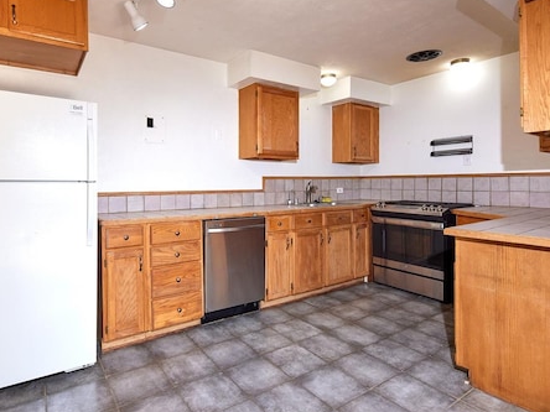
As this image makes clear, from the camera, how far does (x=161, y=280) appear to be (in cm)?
254

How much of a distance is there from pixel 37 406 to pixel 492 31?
4254 millimetres

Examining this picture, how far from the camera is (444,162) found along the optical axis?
428 cm

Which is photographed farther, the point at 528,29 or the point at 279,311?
the point at 279,311

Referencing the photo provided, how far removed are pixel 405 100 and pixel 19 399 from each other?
15.8ft

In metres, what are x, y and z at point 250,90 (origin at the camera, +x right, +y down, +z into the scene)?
(-0.27, -1.18, 3.57)

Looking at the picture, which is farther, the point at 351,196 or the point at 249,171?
the point at 351,196

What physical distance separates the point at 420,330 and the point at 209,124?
8.64ft

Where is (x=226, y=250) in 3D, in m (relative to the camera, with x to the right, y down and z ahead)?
(-0.43, 0.38, 2.88)

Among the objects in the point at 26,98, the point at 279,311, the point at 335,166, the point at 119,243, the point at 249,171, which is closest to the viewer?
the point at 26,98

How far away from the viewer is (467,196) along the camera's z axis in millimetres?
4077

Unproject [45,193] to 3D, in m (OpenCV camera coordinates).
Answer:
(-1.33, -0.07, 1.85)

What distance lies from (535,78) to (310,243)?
2.13 m

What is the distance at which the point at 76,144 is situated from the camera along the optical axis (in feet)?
6.41

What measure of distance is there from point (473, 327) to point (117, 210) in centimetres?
266

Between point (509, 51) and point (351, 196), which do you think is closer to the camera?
point (509, 51)

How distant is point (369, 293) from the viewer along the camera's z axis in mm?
3737

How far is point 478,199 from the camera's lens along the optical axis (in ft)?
13.1

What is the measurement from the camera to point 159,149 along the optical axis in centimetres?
311

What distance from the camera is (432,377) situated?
2.14 meters

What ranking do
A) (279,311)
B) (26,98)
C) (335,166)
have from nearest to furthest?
(26,98)
(279,311)
(335,166)

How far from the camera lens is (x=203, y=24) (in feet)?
8.82

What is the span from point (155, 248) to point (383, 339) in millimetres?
1825
